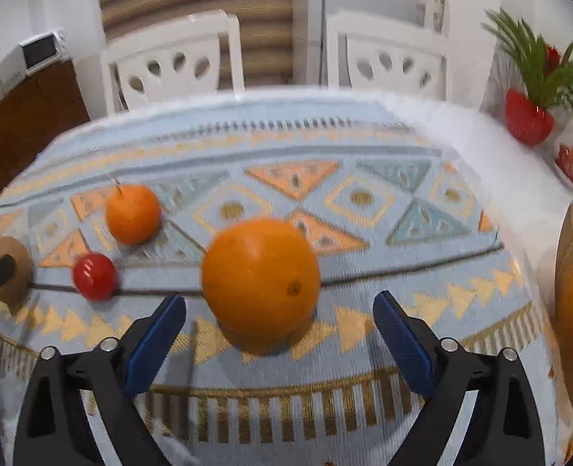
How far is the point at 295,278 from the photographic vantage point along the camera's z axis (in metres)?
0.10

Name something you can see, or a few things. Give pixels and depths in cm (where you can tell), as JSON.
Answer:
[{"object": "large orange", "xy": [261, 276], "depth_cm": 9.6}, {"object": "red fruit", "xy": [95, 276], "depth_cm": 11.7}, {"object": "kiwi", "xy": [22, 264]}]

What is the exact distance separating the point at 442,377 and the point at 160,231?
18.8 centimetres

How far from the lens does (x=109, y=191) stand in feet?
0.64

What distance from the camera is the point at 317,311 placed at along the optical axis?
135 mm

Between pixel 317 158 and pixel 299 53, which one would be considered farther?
pixel 299 53

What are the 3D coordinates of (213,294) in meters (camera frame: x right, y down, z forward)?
(-0.032, 0.027, 0.102)

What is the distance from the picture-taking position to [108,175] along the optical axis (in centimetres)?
21.1

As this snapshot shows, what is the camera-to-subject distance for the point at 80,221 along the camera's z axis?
6.83 inches

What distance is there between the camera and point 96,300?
12.1 centimetres

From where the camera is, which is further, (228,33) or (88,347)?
(228,33)

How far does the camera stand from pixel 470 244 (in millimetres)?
160

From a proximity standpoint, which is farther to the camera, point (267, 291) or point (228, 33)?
point (228, 33)

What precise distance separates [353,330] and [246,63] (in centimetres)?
169.3

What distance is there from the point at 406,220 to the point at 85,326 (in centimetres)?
24.6

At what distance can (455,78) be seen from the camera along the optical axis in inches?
19.50

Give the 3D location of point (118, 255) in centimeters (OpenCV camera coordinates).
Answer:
(-12.7, 1.8, 15.6)

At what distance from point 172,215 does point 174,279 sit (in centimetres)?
5.8
